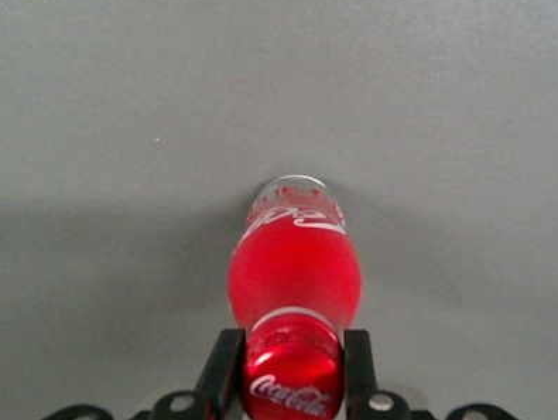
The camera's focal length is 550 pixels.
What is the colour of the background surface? The background surface is grey.
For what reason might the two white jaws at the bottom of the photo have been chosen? The jaws are black, not white.
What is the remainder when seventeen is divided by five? The remainder is two.
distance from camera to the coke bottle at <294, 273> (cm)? 16.8 cm
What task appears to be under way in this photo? A gripper appears to be grasping a bottle of cola.
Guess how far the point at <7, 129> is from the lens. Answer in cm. 32.4 cm
